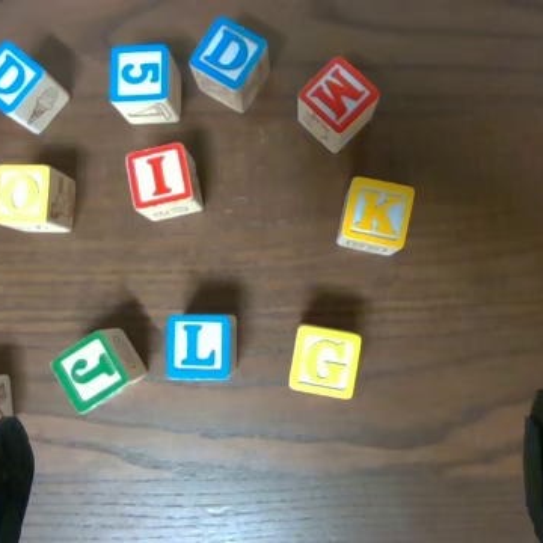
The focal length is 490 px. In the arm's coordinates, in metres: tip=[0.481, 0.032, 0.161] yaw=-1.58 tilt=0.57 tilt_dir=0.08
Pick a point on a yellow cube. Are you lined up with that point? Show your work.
Yellow cube: at (326, 347)
Where the gripper would land: (283, 379)
Error right in the image ≈ 0.021 m
Error up in the image ≈ 0.017 m
Image right, in the arm's axes = (cos(yaw), sin(yaw)) = (cos(-1.58), sin(-1.58)) = (-0.009, -1.000)
Image up, in the arm's axes = (-sin(yaw), cos(yaw)) = (1.000, -0.009)
Move = error right × image right + error up × image up = 0.021 × (-0.009, -1.000) + 0.017 × (1.000, -0.009) = (0.017, -0.021) m
Goal = tip + move = (0.481, 0.032) + (0.017, -0.021) = (0.498, 0.011) m
Length of the move = √(0.017² + (-0.021)²) = 0.027 m
Lined up (within 0.02 m)? 0.027 ≥ 0.02, so no
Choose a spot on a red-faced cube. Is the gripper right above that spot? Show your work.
Red-faced cube: at (166, 195)
Where the gripper would land: (283, 379)
Error right in the image ≈ -0.056 m
Error up in the image ≈ 0.090 m
Image right, in the arm's axes = (cos(yaw), sin(yaw)) = (cos(-1.58), sin(-1.58)) = (-0.009, -1.000)
Image up, in the arm's axes = (-sin(yaw), cos(yaw)) = (1.000, -0.009)
Move = error right × image right + error up × image up = -0.056 × (-0.009, -1.000) + 0.090 × (1.000, -0.009) = (0.091, 0.055) m
Goal = tip + move = (0.481, 0.032) + (0.091, 0.055) = (0.572, 0.087) m
Length of the move = √(0.091² + 0.055²) = 0.106 m
Lined up (within 0.02 m)? 0.106 ≥ 0.02, so no
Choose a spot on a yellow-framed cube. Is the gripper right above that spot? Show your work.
Yellow-framed cube: at (32, 201)
Where the gripper would land: (283, 379)
Error right in the image ≈ -0.125 m
Error up in the image ≈ 0.089 m
Image right, in the arm's axes = (cos(yaw), sin(yaw)) = (cos(-1.58), sin(-1.58)) = (-0.009, -1.000)
Image up, in the arm's axes = (-sin(yaw), cos(yaw)) = (1.000, -0.009)
Move = error right × image right + error up × image up = -0.125 × (-0.009, -1.000) + 0.089 × (1.000, -0.009) = (0.090, 0.124) m
Goal = tip + move = (0.481, 0.032) + (0.090, 0.124) = (0.571, 0.156) m
Length of the move = √(0.090² + 0.124²) = 0.153 m
Lined up (within 0.02 m)? 0.153 ≥ 0.02, so no
